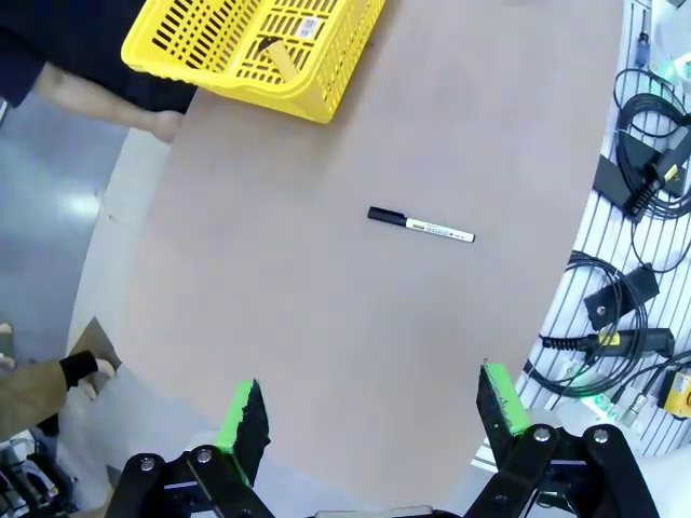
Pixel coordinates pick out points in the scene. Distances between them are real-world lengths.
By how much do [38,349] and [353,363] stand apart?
2.265 meters

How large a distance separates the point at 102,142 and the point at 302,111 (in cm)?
173.2

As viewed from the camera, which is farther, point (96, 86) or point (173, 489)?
point (96, 86)

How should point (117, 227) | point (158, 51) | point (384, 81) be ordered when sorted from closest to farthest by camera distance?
point (158, 51) → point (384, 81) → point (117, 227)

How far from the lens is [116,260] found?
62.82 inches

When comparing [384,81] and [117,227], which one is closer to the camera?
[384,81]

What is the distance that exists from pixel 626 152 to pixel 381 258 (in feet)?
1.640

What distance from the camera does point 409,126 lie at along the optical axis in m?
0.488

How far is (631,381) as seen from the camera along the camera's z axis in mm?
544

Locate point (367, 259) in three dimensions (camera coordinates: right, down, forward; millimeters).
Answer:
(22, -21, 502)

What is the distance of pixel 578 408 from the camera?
0.556 m

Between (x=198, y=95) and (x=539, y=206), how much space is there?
20.92 inches

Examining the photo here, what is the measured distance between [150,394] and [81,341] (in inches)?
20.30

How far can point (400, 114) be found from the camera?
0.489m

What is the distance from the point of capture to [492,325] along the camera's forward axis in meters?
0.475

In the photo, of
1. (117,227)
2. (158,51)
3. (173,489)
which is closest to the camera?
(173,489)

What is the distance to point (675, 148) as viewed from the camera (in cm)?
50.7

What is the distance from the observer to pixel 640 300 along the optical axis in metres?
0.544

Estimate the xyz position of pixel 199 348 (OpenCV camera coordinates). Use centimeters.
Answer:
(-22.7, 10.9, 54.9)

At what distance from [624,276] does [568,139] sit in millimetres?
268

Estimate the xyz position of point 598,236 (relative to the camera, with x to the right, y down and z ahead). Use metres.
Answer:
(0.434, -0.068, 0.585)

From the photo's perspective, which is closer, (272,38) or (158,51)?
(158,51)

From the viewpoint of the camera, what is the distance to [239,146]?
1.741 ft
